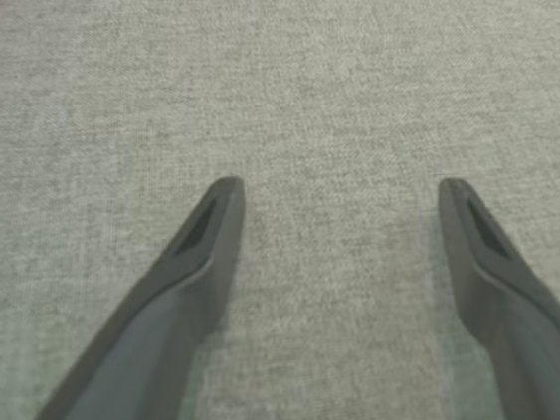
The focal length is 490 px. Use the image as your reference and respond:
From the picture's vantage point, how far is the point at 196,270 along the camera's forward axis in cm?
8.1

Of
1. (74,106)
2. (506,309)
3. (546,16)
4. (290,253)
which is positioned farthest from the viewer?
(546,16)

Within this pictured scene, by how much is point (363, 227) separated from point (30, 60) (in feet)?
0.31

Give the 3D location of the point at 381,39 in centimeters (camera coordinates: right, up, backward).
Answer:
(2.9, 4.9, -13.3)

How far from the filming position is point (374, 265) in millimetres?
95

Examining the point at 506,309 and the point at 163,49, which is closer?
the point at 506,309

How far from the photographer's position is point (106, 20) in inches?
5.34

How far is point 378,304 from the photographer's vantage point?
3.61 inches

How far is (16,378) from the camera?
85 mm

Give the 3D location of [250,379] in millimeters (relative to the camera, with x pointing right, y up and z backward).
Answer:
(-5, -28, -85)

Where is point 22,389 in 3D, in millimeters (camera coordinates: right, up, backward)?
(-41, -29, -84)

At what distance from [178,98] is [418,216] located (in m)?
0.06

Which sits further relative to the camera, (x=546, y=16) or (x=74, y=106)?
(x=546, y=16)

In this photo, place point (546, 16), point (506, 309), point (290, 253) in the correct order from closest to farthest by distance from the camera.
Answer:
point (506, 309), point (290, 253), point (546, 16)

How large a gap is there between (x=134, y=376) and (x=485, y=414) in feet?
0.19

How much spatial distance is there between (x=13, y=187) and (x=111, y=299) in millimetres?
35

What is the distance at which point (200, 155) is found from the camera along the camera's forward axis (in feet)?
0.36

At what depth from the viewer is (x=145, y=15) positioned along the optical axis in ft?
0.45

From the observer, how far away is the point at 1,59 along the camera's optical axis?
126 millimetres

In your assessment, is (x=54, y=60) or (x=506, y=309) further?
(x=54, y=60)

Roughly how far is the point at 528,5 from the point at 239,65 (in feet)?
0.33

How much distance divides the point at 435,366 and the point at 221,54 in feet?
0.30

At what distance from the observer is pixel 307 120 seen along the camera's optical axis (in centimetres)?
11.5
